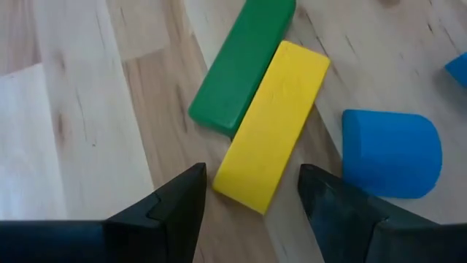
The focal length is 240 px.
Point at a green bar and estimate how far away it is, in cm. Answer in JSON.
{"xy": [242, 66], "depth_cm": 10.4}
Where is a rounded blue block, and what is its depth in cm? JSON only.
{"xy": [392, 151], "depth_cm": 8.7}
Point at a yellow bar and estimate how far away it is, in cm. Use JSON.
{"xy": [272, 139], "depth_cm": 9.4}
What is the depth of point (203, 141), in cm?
11.2
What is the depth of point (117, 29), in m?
0.129
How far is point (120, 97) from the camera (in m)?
0.120
